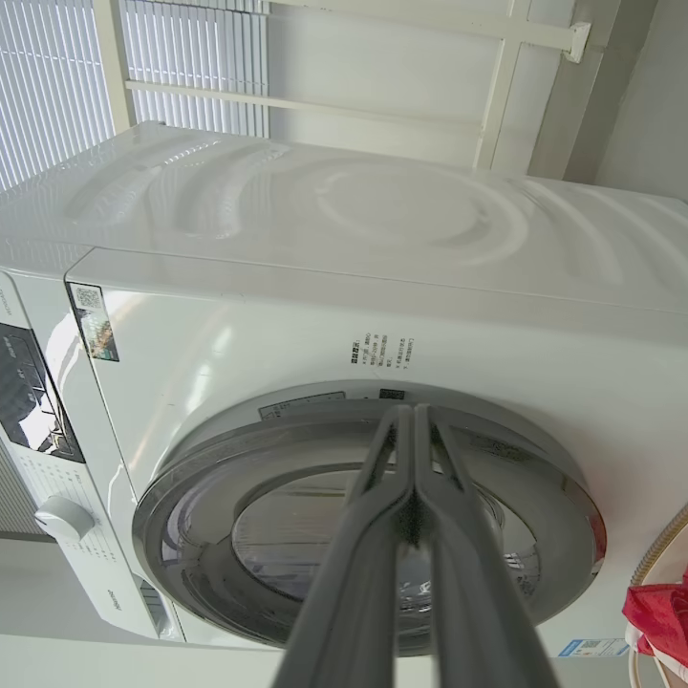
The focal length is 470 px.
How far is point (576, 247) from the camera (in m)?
0.505
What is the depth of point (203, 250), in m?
0.400
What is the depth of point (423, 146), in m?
1.141
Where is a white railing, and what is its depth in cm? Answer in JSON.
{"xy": [511, 30], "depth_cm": 96.3}
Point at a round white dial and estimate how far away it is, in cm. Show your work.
Position in the image: (66, 522)
Endpoints: (45, 501), (81, 537)
Span in the image = √((81 − 45)² + (537 − 501)²) = 51 px
True span ≈ 5.6 cm
Depth = focal length × true span / span in the image = 470 × 5.6 / 51 = 51.6 cm
